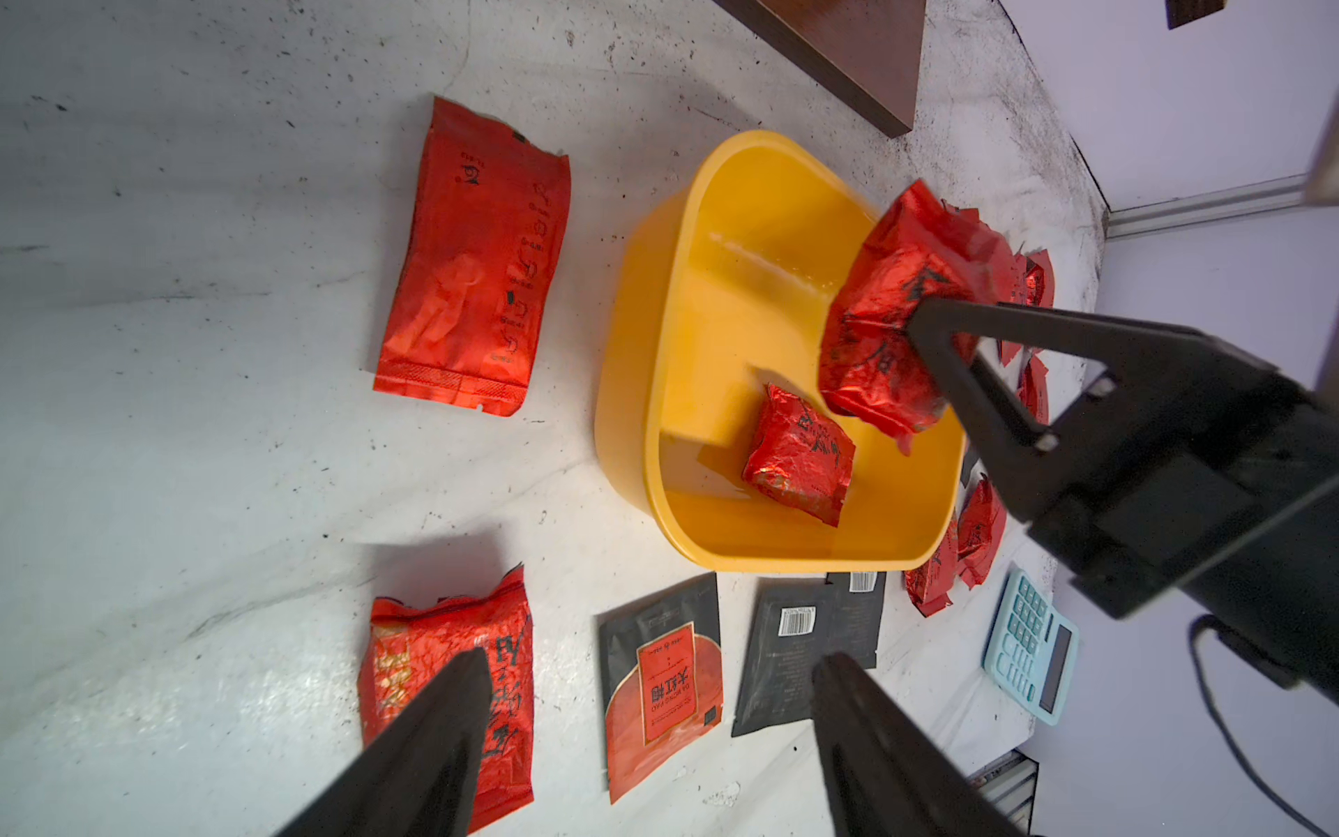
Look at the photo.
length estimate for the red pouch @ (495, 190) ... 4.1 in.
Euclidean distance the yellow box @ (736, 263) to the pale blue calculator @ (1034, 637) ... 23.3 in.
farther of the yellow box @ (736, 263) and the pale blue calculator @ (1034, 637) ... The pale blue calculator.
